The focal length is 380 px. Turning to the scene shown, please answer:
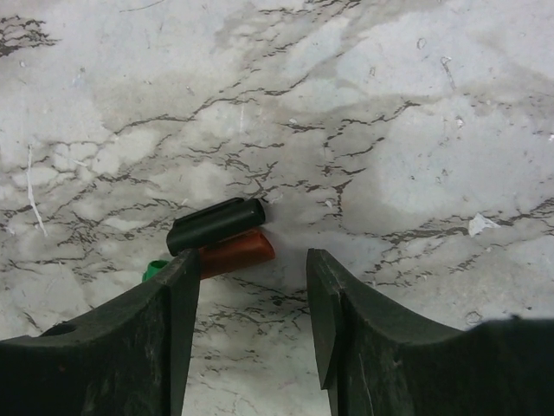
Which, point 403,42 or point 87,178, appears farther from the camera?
point 87,178

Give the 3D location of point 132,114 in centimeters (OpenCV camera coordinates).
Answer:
(-6.1, -3.9, 15.8)

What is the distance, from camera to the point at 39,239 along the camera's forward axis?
17.8cm

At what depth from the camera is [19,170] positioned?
17.3 centimetres

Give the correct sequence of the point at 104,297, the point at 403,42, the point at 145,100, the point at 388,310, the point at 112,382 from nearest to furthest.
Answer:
the point at 112,382 → the point at 388,310 → the point at 403,42 → the point at 145,100 → the point at 104,297

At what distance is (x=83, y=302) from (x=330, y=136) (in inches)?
5.54

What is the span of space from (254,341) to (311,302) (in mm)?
41

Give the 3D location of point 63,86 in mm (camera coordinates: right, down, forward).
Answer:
(-93, -53, 161)

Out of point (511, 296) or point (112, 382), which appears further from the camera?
point (511, 296)

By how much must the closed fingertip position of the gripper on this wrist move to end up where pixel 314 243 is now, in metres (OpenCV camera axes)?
(0.024, -0.005, 0.004)

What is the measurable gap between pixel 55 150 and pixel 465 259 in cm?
18.0

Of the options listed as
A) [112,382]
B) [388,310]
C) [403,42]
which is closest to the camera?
[112,382]

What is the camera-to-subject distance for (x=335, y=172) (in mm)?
147

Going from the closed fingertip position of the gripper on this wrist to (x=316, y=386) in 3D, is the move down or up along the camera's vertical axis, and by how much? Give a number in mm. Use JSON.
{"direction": "down", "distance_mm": 60}

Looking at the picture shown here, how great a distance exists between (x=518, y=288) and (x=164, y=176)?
148mm

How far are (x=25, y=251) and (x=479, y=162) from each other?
20.6cm

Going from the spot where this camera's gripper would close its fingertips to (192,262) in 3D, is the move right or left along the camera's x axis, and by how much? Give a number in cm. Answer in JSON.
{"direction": "left", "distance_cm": 2.1}

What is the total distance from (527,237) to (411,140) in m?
0.056

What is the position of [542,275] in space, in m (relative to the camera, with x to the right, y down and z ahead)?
(0.099, 0.025, 0.140)

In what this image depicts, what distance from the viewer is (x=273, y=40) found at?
0.142 metres

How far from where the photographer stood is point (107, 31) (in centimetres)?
15.3

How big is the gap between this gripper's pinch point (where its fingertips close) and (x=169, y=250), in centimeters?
3.7

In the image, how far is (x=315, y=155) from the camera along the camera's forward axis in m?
0.147

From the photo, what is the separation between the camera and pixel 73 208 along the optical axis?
0.562 ft

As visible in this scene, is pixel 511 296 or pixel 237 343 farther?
pixel 237 343

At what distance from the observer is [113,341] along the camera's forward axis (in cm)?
6.5

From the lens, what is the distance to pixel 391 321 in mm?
78
